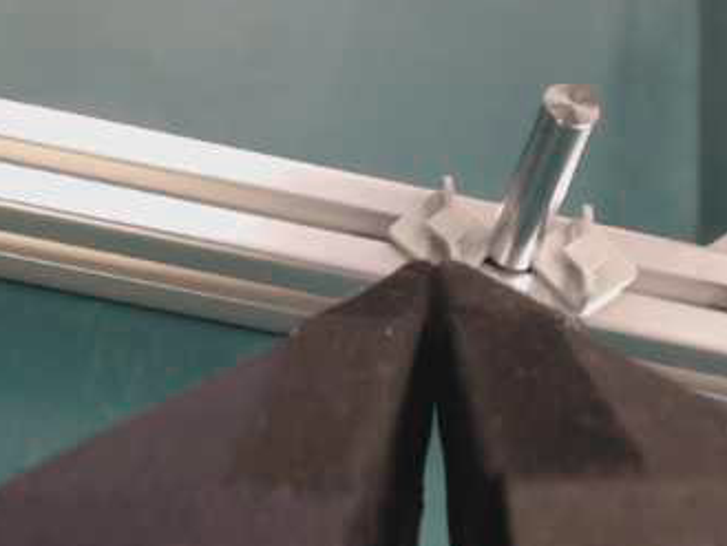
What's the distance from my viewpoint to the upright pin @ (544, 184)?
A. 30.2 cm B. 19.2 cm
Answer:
A
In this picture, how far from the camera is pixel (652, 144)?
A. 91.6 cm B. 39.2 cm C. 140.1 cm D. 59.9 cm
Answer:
B
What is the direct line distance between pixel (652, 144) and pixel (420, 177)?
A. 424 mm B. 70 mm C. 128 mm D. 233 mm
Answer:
B
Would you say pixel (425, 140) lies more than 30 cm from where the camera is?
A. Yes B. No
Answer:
A
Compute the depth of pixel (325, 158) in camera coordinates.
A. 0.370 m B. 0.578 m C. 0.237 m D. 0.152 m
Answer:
A
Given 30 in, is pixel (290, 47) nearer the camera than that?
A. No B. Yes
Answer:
B
